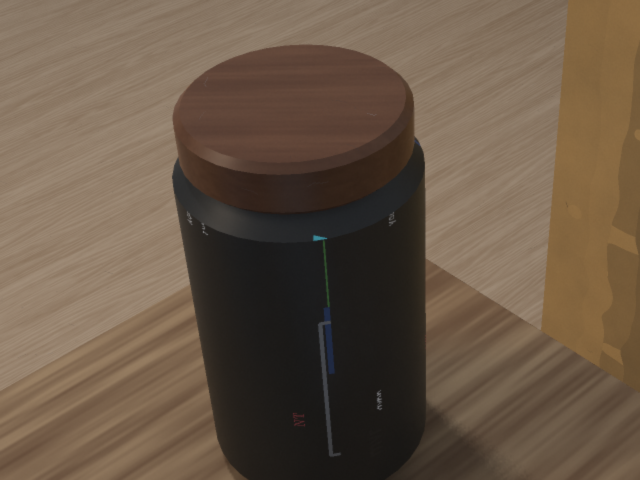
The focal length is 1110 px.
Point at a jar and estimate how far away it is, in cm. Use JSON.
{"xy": [306, 260], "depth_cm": 26.9}
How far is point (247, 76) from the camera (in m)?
0.289
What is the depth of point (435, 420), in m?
0.353
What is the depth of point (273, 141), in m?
0.264
